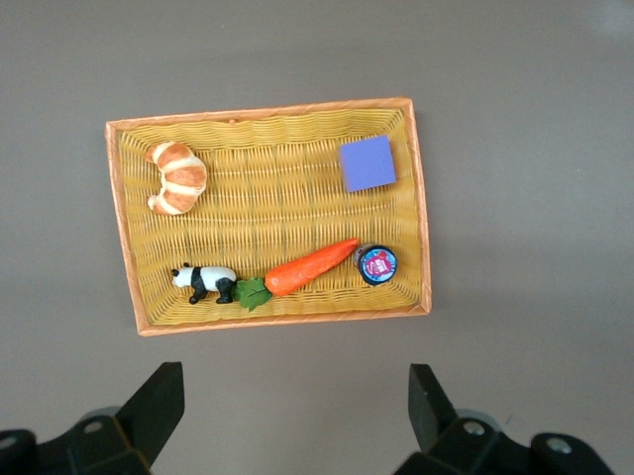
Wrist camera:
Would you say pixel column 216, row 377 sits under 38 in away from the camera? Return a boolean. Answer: true
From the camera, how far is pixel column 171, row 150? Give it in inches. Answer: 19.9
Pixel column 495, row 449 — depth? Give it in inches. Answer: 3.8
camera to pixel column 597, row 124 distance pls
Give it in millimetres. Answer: 548
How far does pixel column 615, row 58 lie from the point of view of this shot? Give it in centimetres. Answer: 54.0
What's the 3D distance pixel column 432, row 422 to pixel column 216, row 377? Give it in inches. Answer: 20.5
